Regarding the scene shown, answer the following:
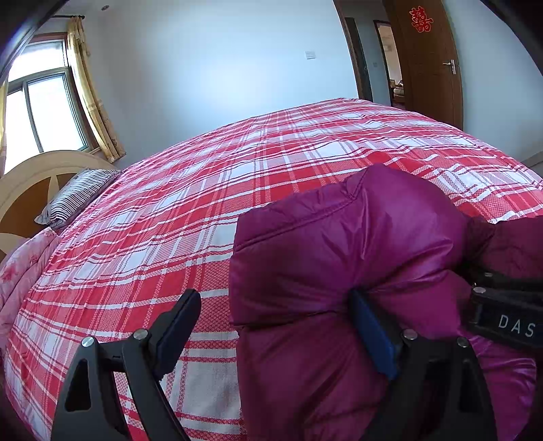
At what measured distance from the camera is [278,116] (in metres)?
0.872

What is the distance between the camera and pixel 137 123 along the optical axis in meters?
1.653

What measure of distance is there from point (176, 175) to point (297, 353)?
51.7 centimetres

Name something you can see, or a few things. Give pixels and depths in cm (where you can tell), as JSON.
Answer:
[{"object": "brown door", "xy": [424, 61]}, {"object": "magenta puffer jacket", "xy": [339, 257], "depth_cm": 9.5}, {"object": "red-and-white plaid bedspread", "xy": [203, 203], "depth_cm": 29.4}]

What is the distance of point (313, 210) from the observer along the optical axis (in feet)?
0.314

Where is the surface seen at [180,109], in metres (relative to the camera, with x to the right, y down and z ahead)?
(-0.922, -1.221, 1.669)

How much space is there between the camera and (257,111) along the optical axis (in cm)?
177.8

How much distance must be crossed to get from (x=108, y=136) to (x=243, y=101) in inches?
50.75

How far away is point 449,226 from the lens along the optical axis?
72 millimetres

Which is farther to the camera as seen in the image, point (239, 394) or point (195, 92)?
point (195, 92)

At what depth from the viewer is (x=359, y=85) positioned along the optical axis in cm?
163.4

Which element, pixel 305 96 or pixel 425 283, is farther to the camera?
pixel 305 96

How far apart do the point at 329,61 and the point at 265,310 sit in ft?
7.459

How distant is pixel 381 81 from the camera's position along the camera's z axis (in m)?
2.652

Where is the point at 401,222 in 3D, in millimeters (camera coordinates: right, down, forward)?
(59, -4, 83)

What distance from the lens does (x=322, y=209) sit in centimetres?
9.4

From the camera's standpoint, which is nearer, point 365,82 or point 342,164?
point 342,164

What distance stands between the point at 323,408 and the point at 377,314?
5.1 centimetres
